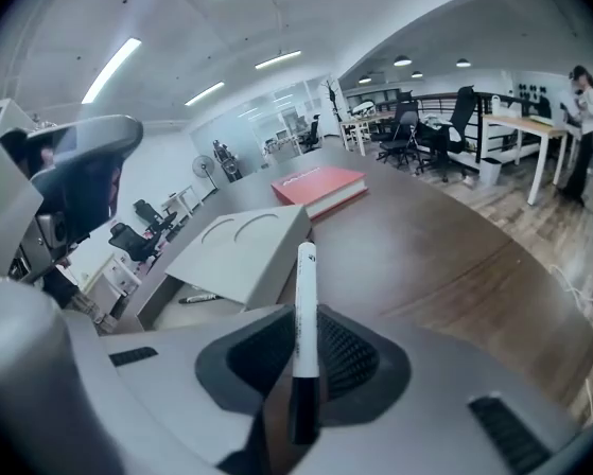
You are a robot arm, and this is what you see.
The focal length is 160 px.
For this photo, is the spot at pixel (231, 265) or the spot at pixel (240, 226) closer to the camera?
The spot at pixel (231, 265)
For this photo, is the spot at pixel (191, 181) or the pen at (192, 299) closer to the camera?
The pen at (192, 299)
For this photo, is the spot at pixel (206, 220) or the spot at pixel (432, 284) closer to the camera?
The spot at pixel (432, 284)
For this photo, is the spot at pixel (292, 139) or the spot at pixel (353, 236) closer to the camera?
The spot at pixel (353, 236)
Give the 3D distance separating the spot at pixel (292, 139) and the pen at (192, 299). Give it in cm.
463.8 cm
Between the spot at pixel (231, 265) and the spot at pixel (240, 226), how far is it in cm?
10.0 cm
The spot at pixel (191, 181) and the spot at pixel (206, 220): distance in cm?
504.8 cm
